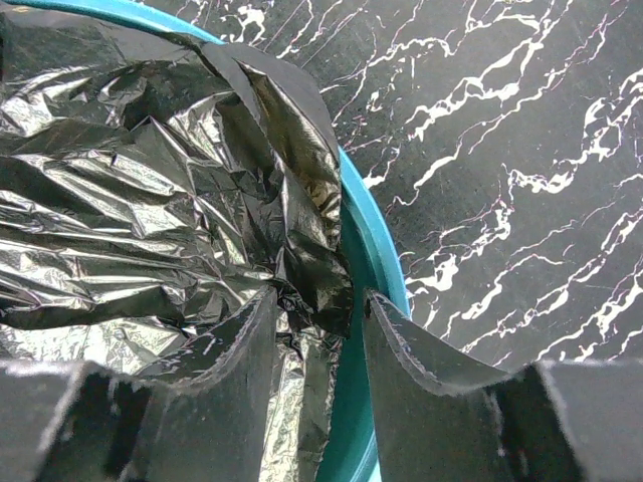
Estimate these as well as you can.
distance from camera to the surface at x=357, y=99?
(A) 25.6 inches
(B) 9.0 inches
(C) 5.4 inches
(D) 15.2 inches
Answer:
(D) 15.2 inches
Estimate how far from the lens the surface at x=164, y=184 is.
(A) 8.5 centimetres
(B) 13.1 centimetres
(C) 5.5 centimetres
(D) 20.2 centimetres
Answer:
(B) 13.1 centimetres
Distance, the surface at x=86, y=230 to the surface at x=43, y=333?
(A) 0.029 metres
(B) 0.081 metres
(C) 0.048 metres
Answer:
(C) 0.048 metres
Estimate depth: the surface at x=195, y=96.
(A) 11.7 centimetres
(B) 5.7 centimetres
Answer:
(A) 11.7 centimetres
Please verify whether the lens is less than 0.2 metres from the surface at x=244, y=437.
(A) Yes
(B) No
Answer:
(A) Yes
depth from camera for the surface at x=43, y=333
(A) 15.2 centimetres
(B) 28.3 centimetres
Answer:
(A) 15.2 centimetres
